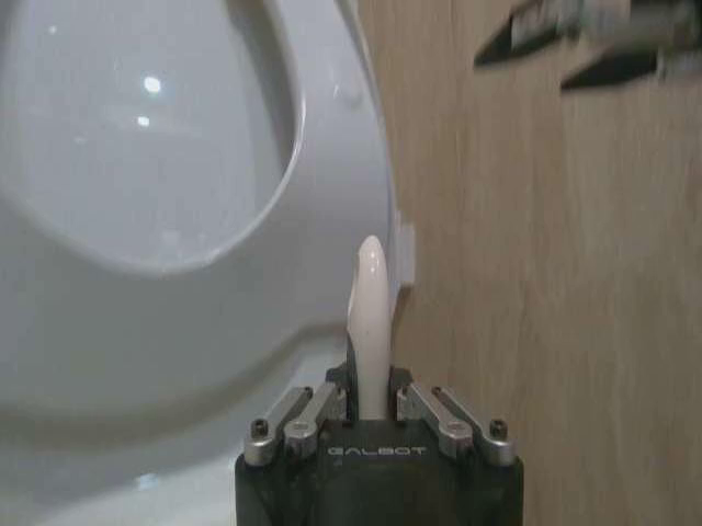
the toilet brush seen at (366, 330) distance from pixel (115, 173) = 20.6 cm
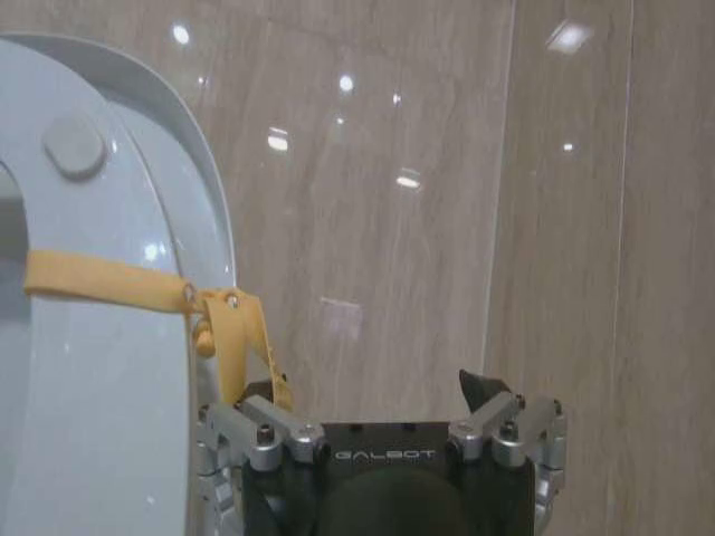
pixel (634, 185) distance from pixel (613, 383) = 15.6 cm
